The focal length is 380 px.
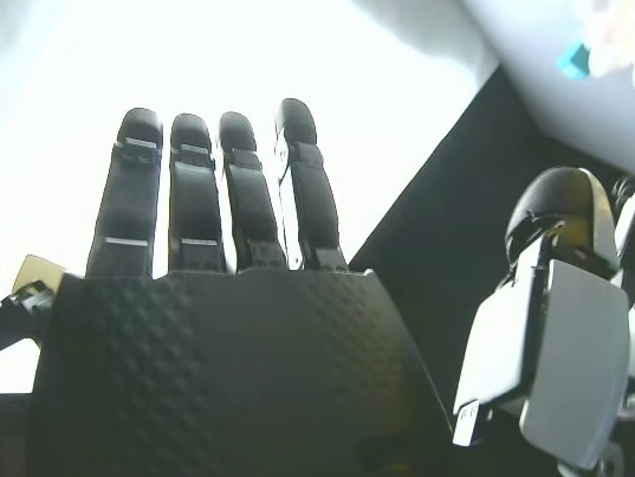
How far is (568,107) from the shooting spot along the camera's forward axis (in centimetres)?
56.2

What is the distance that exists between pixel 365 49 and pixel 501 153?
35.8 centimetres

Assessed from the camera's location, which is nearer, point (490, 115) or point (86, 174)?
point (86, 174)

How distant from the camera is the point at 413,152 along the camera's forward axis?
593 millimetres

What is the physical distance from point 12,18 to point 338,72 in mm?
341

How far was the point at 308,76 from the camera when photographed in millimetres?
471

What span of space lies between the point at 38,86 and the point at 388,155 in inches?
17.33

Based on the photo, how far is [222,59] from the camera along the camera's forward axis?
425mm

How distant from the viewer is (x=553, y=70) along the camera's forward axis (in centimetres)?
49.3

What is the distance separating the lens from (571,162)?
0.68 meters

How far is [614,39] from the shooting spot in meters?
0.27

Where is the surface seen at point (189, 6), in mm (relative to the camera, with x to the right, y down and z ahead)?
(-133, -242, 389)

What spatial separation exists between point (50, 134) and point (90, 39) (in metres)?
0.11

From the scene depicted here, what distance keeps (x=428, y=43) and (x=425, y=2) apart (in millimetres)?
50

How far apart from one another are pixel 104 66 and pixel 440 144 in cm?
48.0

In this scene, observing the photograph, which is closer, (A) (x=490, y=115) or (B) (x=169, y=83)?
(B) (x=169, y=83)

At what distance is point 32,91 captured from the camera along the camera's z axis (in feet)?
1.21

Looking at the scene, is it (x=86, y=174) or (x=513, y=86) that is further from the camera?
(x=513, y=86)

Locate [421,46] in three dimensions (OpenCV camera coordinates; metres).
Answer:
(0.144, -0.264, 0.508)

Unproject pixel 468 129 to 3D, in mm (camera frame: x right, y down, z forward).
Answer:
(256, -184, 623)

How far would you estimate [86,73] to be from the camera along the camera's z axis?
383 millimetres
